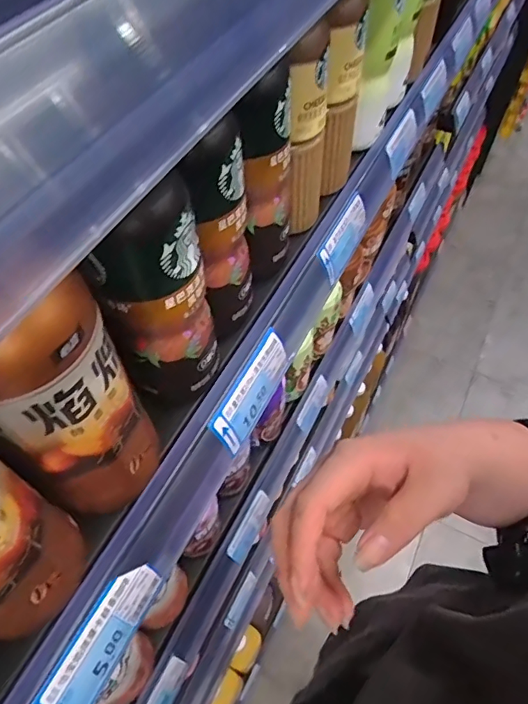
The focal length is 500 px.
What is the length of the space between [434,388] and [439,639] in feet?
4.763

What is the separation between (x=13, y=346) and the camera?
0.540 feet

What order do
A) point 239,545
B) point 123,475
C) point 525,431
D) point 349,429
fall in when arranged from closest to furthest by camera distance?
point 123,475 → point 525,431 → point 239,545 → point 349,429

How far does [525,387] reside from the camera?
1650 millimetres

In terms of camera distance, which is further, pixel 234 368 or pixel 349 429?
pixel 349 429

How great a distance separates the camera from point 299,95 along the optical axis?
29.6 centimetres

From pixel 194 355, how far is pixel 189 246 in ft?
0.229

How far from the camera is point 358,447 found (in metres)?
0.294

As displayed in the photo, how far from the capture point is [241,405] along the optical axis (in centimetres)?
32.1

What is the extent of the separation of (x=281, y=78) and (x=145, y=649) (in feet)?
1.553

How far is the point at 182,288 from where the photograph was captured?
0.229 metres

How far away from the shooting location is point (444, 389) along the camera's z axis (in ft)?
5.548

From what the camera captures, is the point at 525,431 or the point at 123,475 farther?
the point at 525,431

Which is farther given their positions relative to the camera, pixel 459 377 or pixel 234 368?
pixel 459 377

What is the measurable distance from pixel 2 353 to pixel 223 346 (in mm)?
171

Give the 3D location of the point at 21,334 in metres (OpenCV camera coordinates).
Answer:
(-0.081, -0.006, 0.166)

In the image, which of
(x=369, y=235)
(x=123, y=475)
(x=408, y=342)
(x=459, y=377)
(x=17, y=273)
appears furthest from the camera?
(x=408, y=342)

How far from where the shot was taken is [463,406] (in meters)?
1.720

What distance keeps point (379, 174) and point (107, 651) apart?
0.414 m

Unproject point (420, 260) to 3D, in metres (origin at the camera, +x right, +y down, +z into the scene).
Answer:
(0.491, -0.288, 1.561)

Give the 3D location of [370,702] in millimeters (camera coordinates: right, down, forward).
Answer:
(78, 258, 363)

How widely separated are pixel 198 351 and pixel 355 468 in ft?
0.370

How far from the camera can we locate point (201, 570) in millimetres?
507
